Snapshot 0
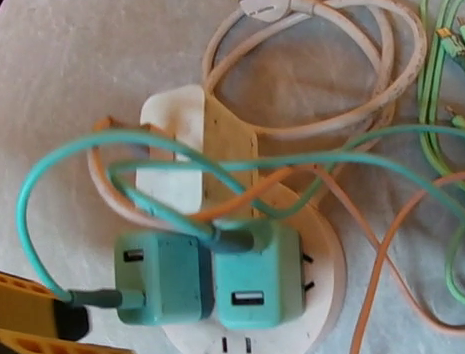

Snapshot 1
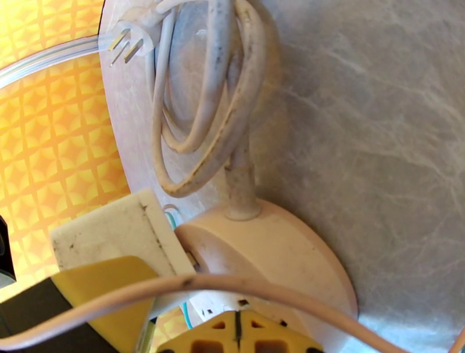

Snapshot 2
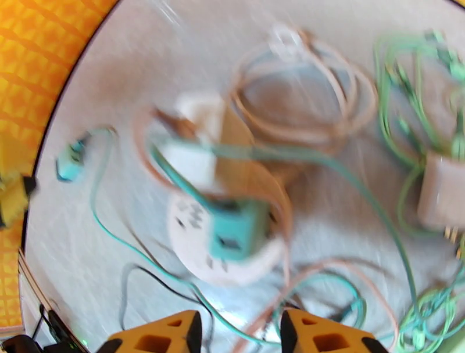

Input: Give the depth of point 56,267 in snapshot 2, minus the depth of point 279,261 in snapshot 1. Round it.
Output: 22 cm
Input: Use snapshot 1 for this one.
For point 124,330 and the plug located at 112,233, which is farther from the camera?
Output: the plug located at 112,233
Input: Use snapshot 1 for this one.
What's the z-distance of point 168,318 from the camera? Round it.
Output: approx. 48 cm
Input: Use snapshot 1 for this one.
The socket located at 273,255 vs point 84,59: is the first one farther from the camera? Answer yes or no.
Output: no
